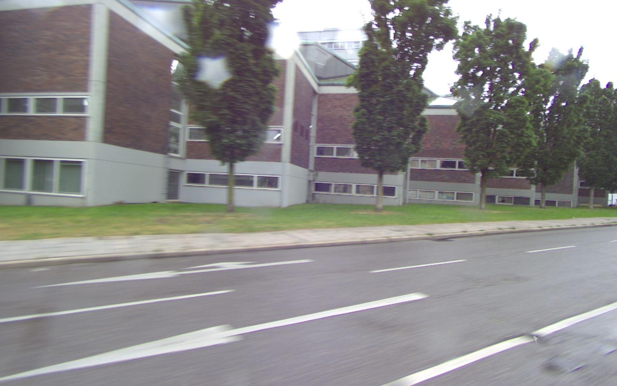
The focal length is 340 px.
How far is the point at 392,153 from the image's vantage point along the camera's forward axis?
1958cm

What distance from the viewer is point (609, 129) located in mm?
35214

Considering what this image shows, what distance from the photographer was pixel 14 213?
10581 mm

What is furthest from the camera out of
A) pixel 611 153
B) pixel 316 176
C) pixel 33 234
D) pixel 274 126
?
pixel 611 153

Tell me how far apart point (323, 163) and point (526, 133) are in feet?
49.4

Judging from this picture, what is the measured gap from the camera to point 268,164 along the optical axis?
70.1ft

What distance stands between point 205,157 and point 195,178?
2.94 meters

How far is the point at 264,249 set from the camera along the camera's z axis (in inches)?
345

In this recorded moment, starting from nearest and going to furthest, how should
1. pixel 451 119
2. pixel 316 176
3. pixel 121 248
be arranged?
pixel 121 248 < pixel 316 176 < pixel 451 119

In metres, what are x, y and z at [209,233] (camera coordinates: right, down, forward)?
(-2.85, 1.13, 9.87)

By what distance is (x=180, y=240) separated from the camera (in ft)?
28.7

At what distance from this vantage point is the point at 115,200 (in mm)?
17080

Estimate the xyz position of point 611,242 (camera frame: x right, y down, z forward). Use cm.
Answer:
(985, 154, 1104)

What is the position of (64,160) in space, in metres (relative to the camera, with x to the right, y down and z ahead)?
(-11.68, -1.49, 16.57)

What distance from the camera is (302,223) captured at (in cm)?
1251

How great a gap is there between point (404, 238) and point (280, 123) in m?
12.5

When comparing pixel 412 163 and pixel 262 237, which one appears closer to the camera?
pixel 262 237

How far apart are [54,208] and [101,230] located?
394cm

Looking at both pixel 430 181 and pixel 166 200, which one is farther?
pixel 430 181

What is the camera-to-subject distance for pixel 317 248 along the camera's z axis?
9608mm

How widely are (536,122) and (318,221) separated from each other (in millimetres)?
27353

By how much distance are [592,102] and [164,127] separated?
135ft

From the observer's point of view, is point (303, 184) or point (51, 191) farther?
point (303, 184)
